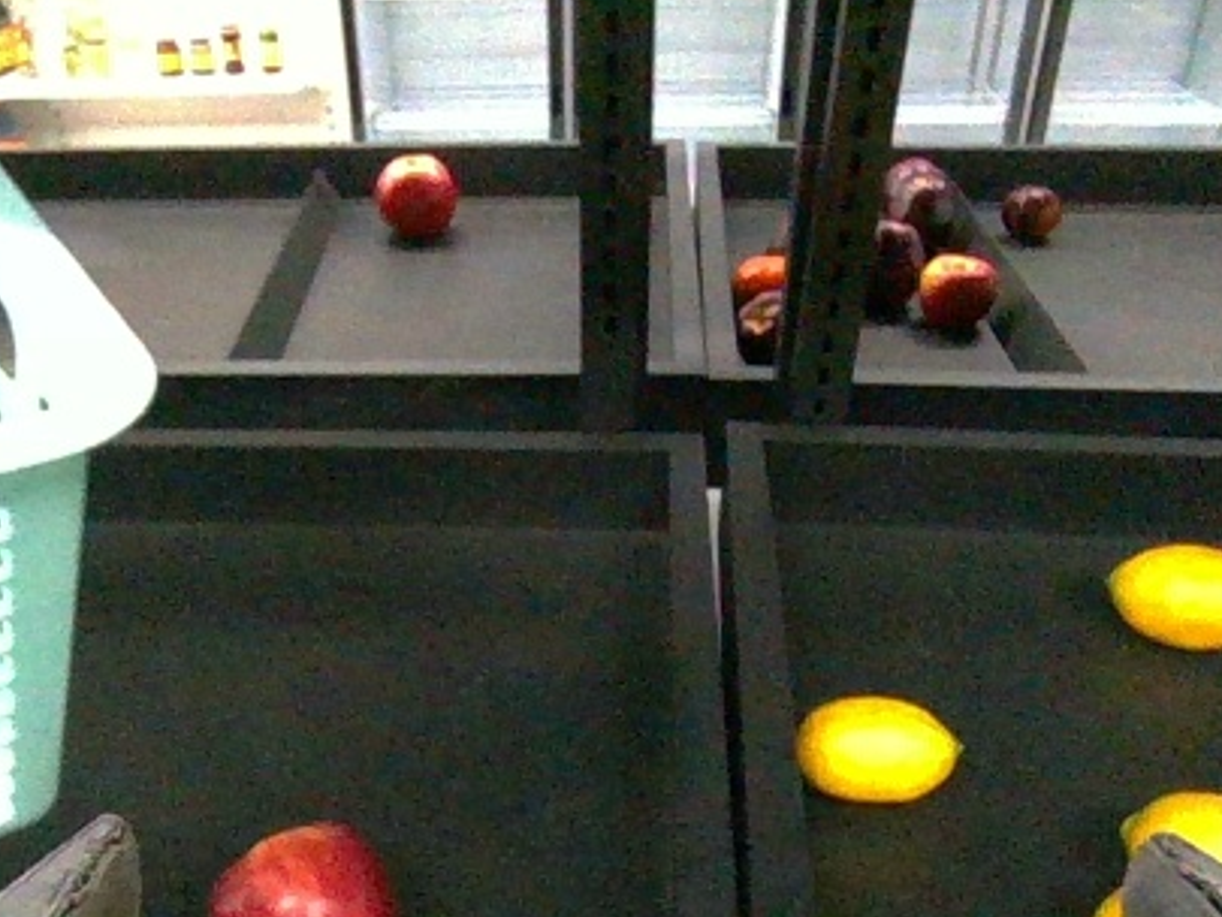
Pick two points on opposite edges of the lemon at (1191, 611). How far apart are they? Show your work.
True span ≈ 6.9 cm
Edge pixels: (1191, 544), (1191, 650)
Apparent span = 650 − 544 = 106 px
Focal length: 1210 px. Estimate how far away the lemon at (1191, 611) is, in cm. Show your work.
Distance from the camera = focal length × true span ÷ apparent span = 1210 × 6.9 ÷ 106 = 78.8 cm
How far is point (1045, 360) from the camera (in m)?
1.080
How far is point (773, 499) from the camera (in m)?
0.886
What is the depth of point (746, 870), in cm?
56.0
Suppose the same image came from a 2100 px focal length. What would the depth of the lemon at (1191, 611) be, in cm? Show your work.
Distance from the camera = focal length × true span ÷ apparent span = 2100 × 6.9 ÷ 106 = 136.7 cm
